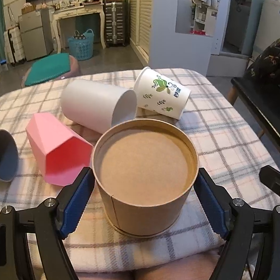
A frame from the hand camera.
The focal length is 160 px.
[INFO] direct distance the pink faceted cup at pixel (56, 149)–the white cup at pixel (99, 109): 7.4 cm.
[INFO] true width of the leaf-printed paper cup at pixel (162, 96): 5.8 cm.
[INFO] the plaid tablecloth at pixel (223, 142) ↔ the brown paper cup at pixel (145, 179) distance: 17.9 cm.
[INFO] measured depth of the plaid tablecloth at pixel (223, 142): 23.2 cm.
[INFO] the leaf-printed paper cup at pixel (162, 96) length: 8.2 cm.
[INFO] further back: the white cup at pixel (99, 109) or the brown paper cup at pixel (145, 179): The white cup.
